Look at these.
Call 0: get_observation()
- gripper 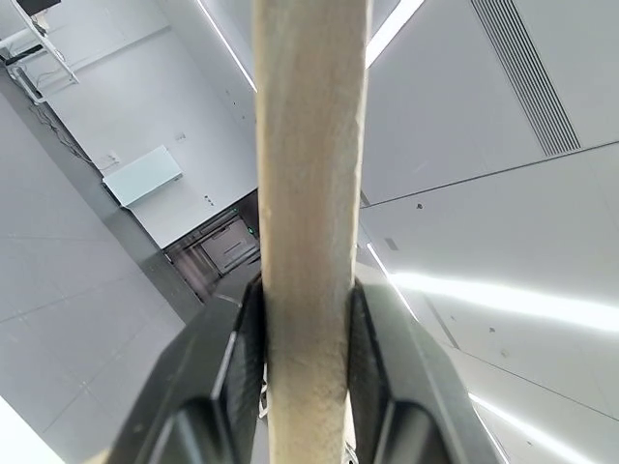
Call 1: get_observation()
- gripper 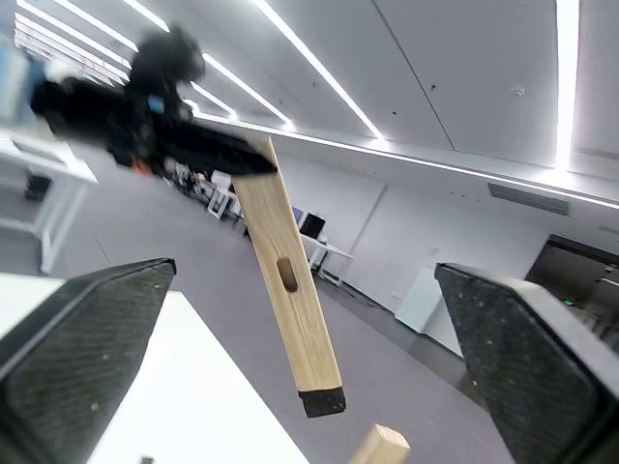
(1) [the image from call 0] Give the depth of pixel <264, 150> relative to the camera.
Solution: about 65 mm
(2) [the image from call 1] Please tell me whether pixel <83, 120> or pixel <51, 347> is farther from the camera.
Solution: pixel <83, 120>
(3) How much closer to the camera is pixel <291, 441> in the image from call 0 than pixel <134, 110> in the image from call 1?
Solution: 98 mm
